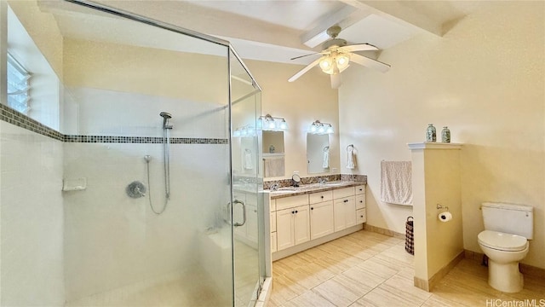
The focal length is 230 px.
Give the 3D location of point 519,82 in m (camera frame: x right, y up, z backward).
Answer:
(2.59, 0.75, -2.44)

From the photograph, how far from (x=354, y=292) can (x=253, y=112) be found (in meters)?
2.12

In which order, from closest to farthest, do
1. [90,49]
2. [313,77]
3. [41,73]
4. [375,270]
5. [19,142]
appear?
[19,142] → [41,73] → [90,49] → [375,270] → [313,77]

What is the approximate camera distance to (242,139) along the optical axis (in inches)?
97.8

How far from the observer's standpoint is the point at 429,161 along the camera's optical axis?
229 cm

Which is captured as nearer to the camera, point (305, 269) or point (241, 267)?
point (241, 267)

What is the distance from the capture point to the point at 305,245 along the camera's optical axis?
318cm

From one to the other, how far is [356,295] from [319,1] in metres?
2.89

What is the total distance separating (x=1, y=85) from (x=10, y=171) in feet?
1.29

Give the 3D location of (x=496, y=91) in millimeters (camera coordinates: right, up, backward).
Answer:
(2487, 687, -2584)

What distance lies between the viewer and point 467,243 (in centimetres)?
283

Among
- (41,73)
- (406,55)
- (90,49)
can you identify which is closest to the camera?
(41,73)

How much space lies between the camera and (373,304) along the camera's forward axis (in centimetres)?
201

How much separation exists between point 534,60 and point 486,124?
701mm

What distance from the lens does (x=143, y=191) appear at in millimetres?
2293

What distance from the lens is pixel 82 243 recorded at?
202 cm

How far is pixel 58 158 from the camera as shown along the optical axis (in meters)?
1.81

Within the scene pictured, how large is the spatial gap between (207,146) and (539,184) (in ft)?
11.4

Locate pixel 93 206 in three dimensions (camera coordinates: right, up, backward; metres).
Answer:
(-1.59, -0.47, -2.07)

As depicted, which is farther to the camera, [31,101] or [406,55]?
[406,55]

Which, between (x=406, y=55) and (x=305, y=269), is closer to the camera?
(x=305, y=269)

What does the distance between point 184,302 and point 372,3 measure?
10.9ft

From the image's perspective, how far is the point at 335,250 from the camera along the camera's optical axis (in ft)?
10.3
